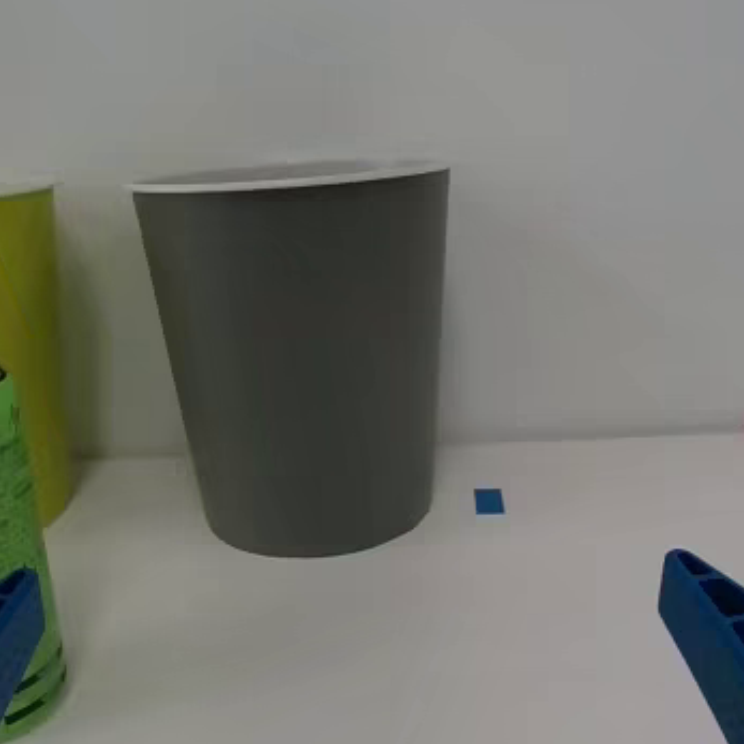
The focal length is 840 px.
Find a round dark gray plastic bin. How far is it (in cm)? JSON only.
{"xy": [303, 346], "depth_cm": 46.5}
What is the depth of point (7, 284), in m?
0.51
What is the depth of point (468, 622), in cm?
43.9
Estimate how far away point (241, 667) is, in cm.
41.3
